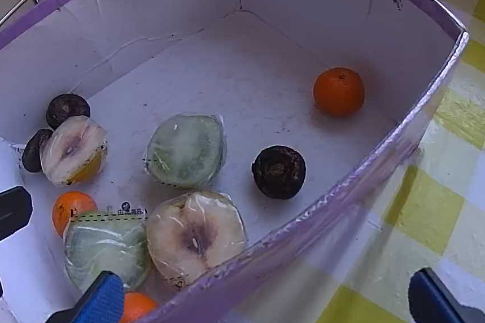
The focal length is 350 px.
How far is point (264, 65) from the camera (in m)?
0.320
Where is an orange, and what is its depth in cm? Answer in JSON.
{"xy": [72, 204], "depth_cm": 22.6}
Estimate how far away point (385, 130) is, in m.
0.280
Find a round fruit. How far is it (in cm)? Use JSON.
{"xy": [339, 94], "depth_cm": 26.6}
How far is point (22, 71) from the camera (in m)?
0.239
